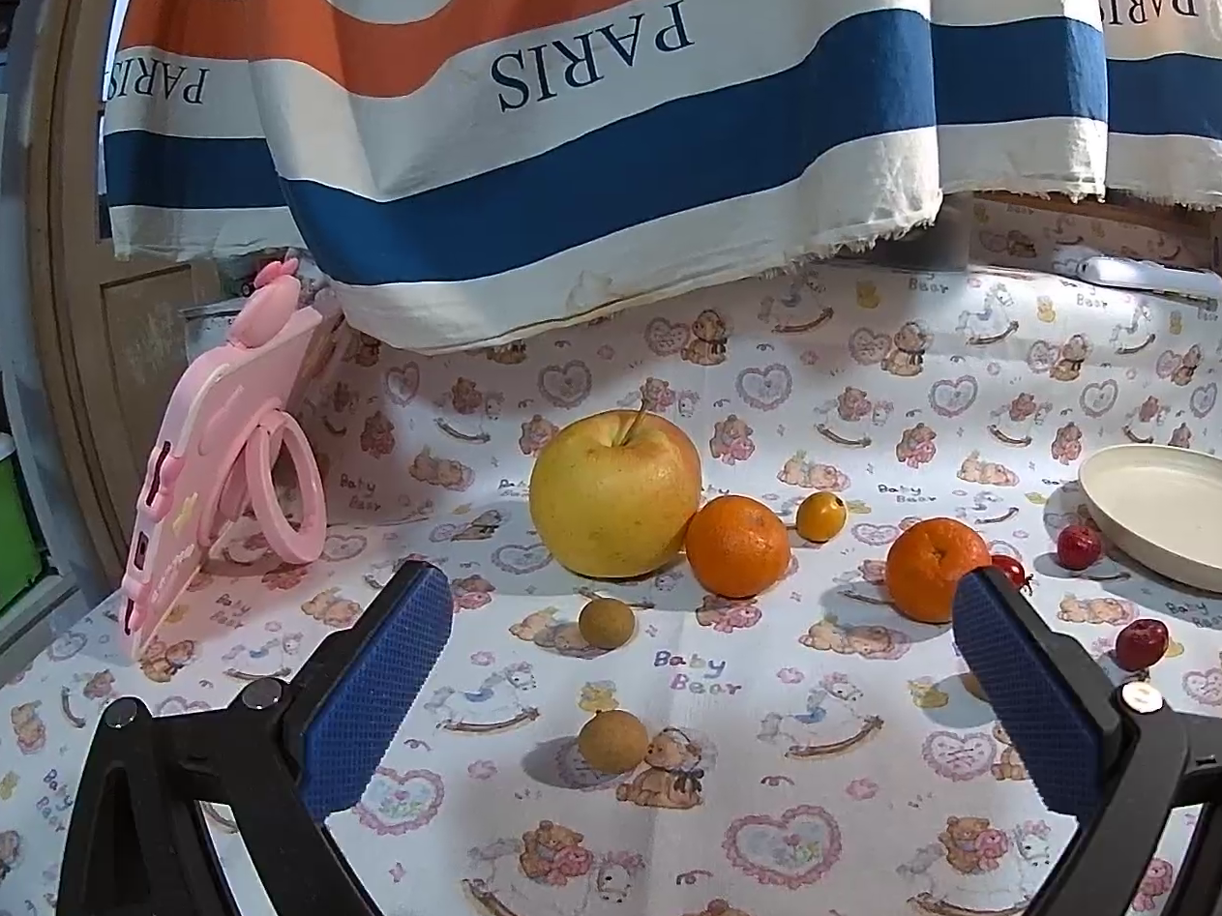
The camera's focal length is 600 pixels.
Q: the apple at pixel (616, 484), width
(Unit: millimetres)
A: 83
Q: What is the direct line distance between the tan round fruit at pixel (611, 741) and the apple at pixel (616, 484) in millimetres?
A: 120
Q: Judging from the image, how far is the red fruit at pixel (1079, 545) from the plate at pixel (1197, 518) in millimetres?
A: 134
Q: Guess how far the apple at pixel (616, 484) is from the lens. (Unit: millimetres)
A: 264
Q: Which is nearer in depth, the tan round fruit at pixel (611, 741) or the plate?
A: tan round fruit
